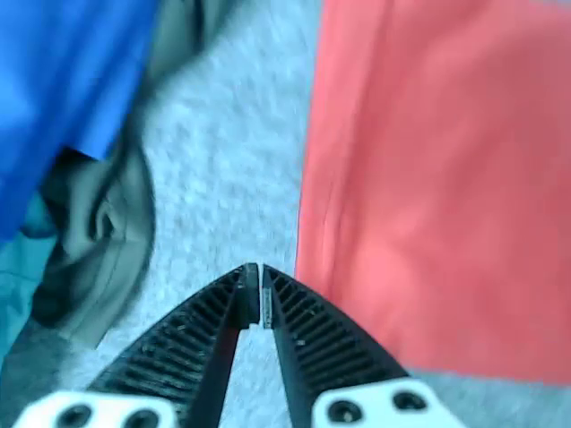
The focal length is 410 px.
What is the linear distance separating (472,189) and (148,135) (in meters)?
0.138

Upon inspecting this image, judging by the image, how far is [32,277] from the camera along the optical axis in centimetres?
17.2

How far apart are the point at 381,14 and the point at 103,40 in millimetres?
101

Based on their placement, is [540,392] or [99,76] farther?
[540,392]

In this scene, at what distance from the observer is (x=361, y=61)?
162 millimetres

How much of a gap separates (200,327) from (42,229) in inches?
4.34

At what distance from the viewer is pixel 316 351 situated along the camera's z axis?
0.090 meters

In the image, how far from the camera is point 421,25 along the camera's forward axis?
0.157 meters

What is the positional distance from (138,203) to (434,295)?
13.6cm

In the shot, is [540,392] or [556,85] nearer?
[556,85]

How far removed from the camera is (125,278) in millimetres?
181

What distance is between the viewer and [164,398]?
0.251 feet

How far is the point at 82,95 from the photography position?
0.450 feet

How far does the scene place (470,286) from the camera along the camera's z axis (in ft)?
0.609

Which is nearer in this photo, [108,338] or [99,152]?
[99,152]

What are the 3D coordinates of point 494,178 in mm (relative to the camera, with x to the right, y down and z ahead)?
(87, -15, 174)

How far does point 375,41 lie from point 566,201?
10.7 cm

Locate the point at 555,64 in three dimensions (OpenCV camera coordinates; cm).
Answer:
(10.7, -5.9, 16.3)

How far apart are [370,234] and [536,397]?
122 millimetres

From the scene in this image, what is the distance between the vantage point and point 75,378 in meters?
0.198

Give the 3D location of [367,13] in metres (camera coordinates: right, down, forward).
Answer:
(0.031, -0.076, 0.156)
